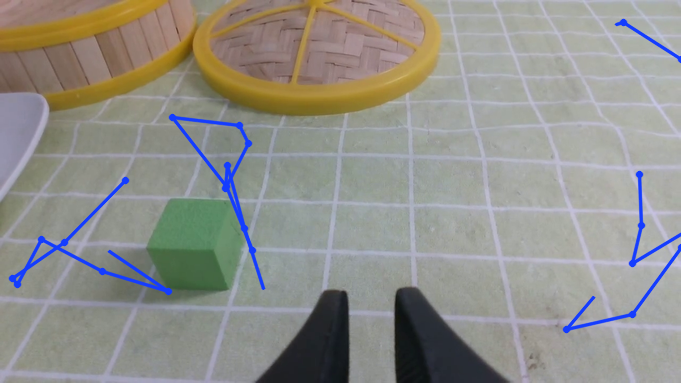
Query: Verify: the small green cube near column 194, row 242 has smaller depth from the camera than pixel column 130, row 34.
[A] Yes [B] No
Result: [A] Yes
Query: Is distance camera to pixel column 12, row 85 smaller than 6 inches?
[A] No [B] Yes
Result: [A] No
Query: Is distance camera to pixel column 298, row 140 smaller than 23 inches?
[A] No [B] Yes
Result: [B] Yes
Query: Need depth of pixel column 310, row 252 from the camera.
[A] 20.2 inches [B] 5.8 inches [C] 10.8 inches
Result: [C] 10.8 inches
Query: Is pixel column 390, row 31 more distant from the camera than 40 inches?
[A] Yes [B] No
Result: [B] No
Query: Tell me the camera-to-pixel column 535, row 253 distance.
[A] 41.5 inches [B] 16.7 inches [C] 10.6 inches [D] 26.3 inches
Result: [C] 10.6 inches
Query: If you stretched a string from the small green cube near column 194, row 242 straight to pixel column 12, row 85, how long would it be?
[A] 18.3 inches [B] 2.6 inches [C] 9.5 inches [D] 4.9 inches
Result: [C] 9.5 inches
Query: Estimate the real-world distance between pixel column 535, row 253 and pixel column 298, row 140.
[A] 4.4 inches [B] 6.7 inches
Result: [B] 6.7 inches
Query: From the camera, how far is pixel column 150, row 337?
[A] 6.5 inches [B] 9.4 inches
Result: [B] 9.4 inches
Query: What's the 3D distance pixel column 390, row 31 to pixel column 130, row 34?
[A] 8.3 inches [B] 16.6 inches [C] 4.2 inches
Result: [A] 8.3 inches
